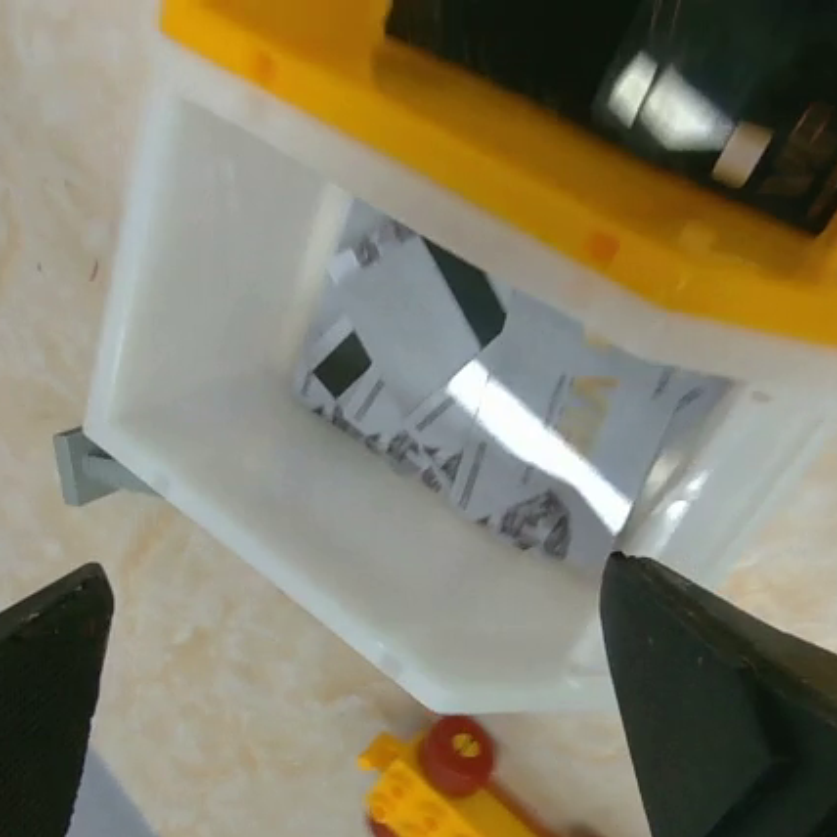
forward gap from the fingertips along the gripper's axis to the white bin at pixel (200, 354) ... 0.120 m
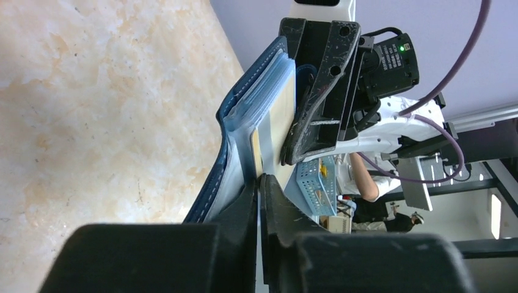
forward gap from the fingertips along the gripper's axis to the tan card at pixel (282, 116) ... 0.026 m
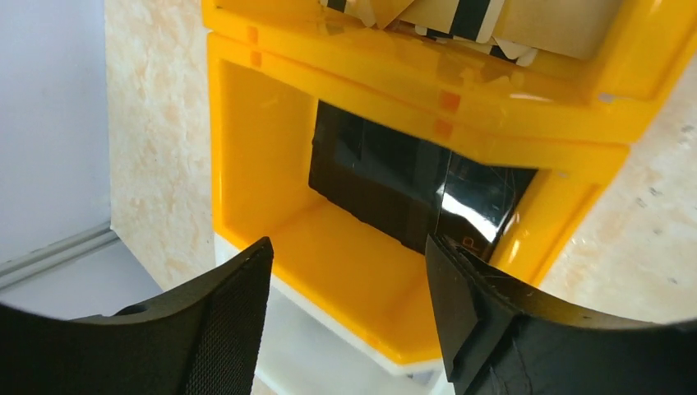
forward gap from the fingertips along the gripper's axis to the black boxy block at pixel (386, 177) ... 0.070 m
